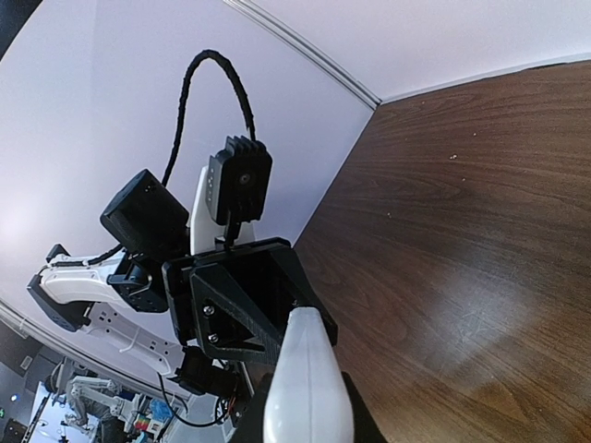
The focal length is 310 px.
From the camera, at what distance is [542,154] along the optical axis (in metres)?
0.284

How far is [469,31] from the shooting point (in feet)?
1.328

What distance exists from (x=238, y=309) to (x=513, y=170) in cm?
34.7

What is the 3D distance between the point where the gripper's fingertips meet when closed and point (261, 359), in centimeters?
8.7

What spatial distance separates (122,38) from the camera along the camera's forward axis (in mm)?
592

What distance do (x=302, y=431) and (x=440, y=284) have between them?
12.67 inches

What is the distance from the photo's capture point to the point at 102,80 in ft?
1.951

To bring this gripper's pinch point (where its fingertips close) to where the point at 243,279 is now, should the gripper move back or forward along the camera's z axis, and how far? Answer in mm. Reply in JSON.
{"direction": "forward", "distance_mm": 115}

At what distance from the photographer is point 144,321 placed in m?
0.695

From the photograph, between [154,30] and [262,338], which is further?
[154,30]

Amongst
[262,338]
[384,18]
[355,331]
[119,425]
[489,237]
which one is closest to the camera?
[262,338]

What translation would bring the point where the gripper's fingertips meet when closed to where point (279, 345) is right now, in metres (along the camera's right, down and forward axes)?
(-0.012, 0.010, 0.059)

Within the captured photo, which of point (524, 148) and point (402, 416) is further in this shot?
point (524, 148)

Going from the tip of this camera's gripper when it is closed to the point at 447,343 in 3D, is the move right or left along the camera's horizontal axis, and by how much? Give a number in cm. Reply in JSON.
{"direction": "right", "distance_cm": 15.2}

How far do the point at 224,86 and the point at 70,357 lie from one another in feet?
2.702

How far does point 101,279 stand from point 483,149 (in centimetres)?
52.1

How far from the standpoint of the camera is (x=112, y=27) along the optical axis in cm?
57.7

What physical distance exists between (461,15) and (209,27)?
57.9 centimetres

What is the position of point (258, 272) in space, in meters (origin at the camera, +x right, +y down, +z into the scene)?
(-0.029, 0.037, 0.214)

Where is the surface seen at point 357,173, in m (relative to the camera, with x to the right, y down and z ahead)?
(0.125, -0.101, 0.665)

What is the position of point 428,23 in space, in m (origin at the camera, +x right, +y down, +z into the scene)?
(0.228, -0.349, 0.450)

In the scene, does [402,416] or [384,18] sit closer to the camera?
[402,416]

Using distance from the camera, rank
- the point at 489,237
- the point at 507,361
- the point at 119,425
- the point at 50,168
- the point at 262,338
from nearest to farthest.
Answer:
the point at 262,338 < the point at 507,361 < the point at 489,237 < the point at 50,168 < the point at 119,425

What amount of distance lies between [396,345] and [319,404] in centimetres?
31.4

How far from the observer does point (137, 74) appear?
24.47 inches

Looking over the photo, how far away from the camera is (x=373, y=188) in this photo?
22.73 inches

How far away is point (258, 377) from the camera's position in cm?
55.1
